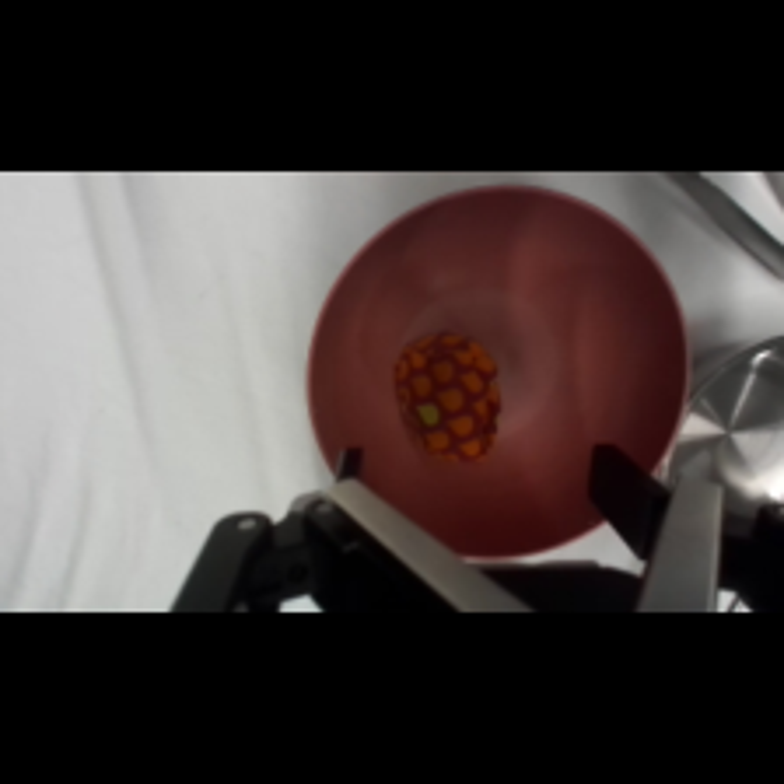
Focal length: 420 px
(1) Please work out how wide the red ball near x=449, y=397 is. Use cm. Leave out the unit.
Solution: 5.3
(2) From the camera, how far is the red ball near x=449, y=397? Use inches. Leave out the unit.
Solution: 8.5
